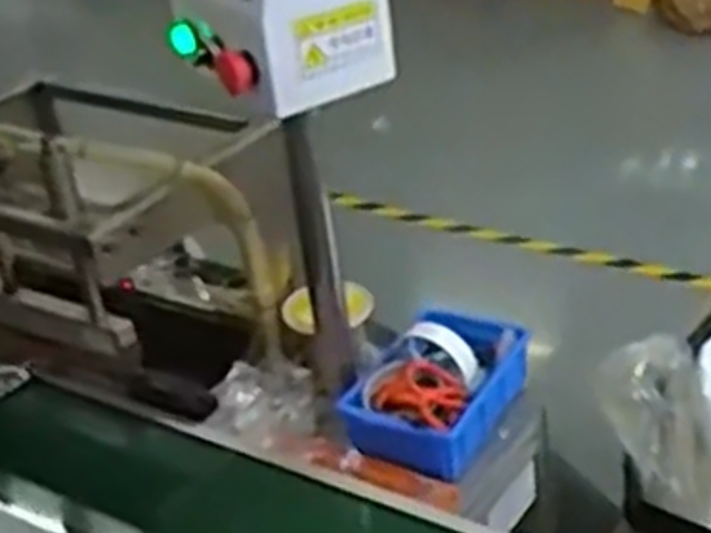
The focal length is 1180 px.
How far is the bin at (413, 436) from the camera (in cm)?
124.6
